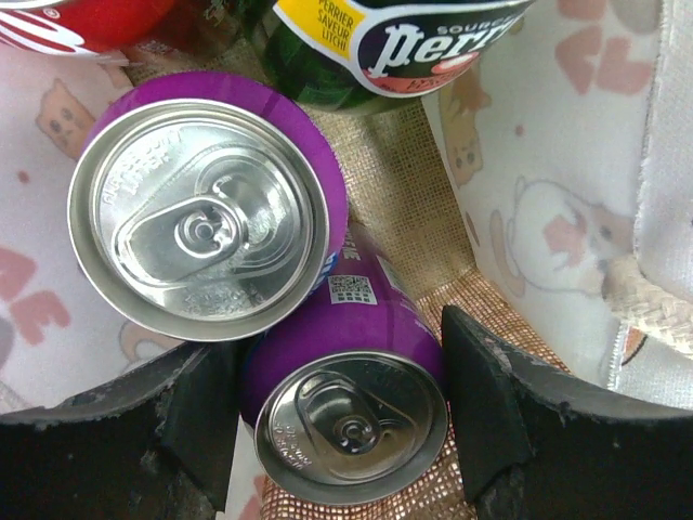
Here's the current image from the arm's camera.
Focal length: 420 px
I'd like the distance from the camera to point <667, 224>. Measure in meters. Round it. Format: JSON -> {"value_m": 0.09}
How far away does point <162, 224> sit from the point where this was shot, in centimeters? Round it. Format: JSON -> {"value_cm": 9}
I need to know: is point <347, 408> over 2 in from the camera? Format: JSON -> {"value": true}
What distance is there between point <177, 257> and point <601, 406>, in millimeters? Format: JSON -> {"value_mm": 83}
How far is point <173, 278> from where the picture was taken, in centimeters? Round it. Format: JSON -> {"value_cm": 9}
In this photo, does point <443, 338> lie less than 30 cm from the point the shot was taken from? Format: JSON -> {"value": true}
